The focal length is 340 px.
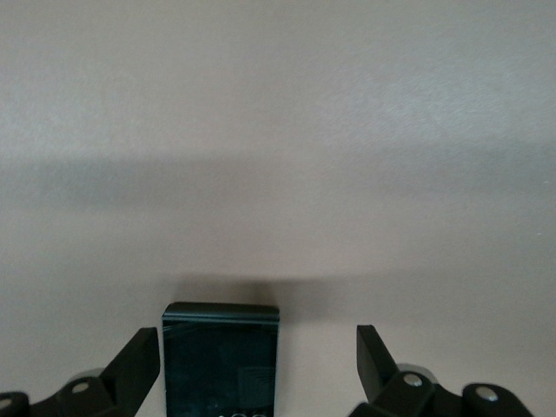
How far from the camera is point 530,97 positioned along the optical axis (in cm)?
19.3

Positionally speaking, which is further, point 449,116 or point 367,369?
point 449,116

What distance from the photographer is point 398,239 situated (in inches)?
8.18

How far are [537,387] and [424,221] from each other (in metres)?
0.14

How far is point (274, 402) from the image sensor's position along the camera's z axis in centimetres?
21.0

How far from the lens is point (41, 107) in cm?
19.2

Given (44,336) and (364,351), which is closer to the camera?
(364,351)

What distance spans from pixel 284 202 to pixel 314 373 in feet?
0.39

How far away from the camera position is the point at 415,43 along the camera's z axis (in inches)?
7.38

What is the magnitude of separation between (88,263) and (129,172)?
6.4 centimetres

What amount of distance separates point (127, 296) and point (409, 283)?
0.591 feet

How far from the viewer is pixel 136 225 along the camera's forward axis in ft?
0.67

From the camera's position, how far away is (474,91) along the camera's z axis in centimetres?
19.2

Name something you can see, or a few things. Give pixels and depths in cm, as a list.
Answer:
- black phone (221, 360): 20.3 cm

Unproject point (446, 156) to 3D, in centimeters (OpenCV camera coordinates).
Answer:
(9.9, -3.2, 19.9)

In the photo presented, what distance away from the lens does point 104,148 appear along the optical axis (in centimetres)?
19.7

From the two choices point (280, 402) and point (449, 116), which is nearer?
point (449, 116)

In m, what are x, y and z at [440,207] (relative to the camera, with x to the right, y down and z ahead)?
(0.098, -0.002, 0.204)
